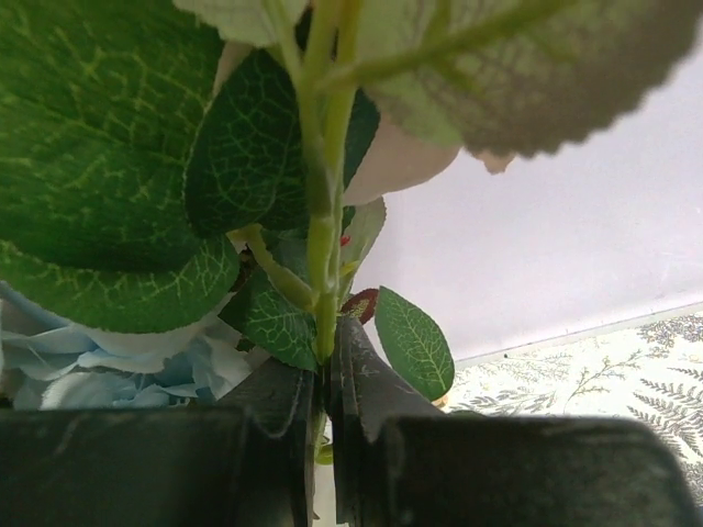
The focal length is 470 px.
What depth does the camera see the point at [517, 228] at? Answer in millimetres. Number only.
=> 470
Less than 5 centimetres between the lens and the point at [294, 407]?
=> No.
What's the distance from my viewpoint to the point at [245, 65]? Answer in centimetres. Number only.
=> 6.4
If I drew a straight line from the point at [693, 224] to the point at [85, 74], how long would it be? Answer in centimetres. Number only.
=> 55.8
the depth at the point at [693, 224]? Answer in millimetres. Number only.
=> 473
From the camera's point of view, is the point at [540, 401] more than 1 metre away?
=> No.
